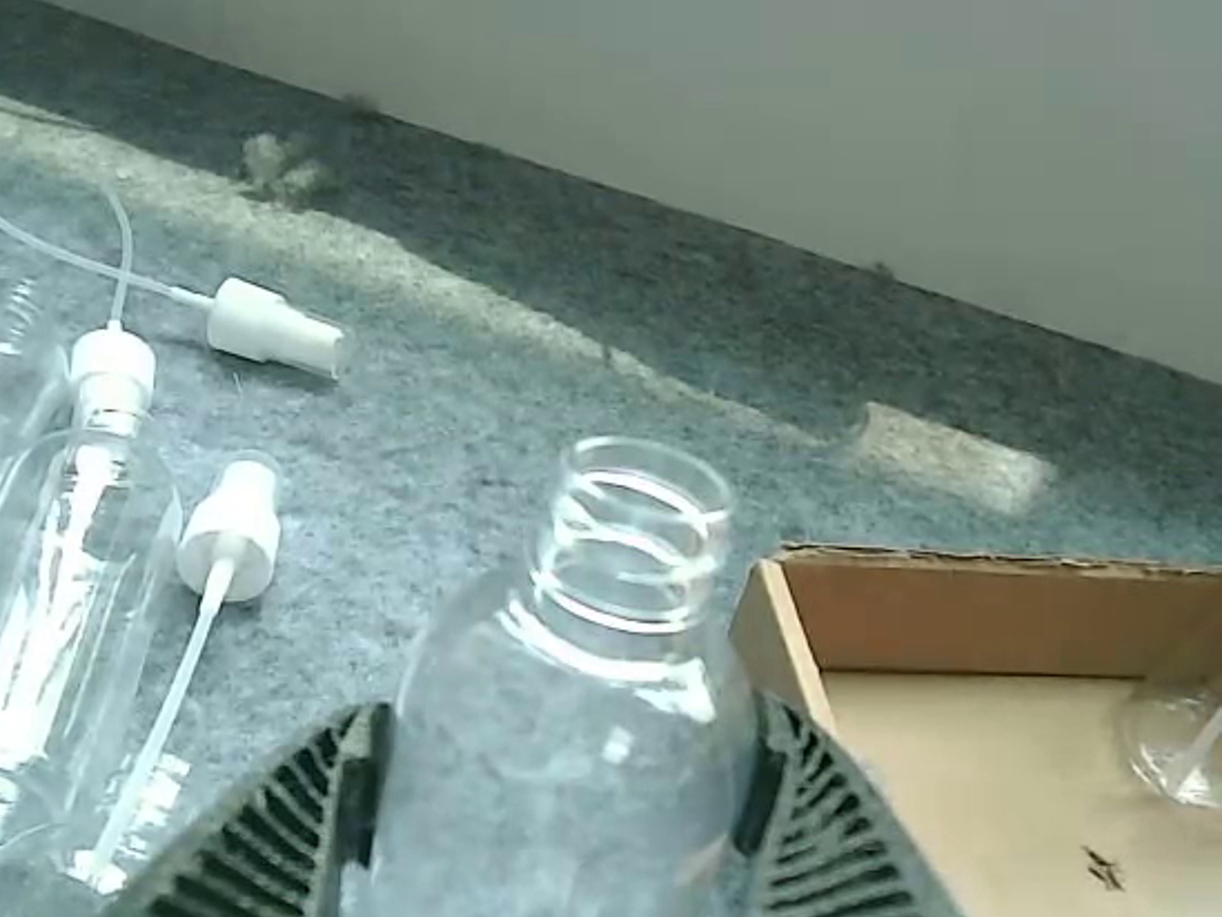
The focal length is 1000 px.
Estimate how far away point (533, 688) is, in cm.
11.6
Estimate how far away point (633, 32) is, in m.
0.41
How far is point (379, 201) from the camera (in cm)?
40.5
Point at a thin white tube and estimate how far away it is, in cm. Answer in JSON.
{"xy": [181, 297], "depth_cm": 32.5}
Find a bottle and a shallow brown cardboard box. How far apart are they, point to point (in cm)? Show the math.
Bottle: at (566, 777), depth ≈ 11.5 cm
Shallow brown cardboard box: at (971, 677), depth ≈ 27.0 cm
Gap in the image plane ≈ 11.4 cm
Depth gap = 27.0 - 11.5 = 15.5 cm
Straight-line distance = √(gap in the image plane² + depth gap²) = √(11.4² + 15.5²) = 19.2 cm
